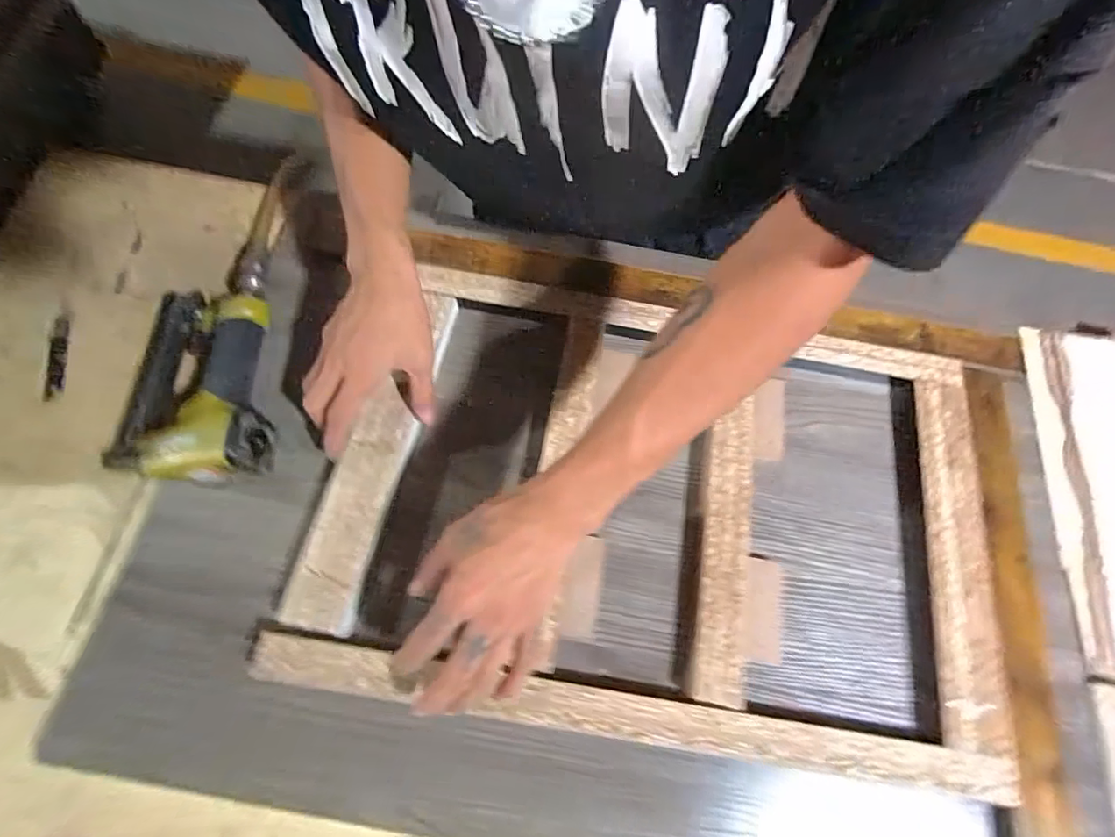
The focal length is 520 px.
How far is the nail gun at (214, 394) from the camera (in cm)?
47.8
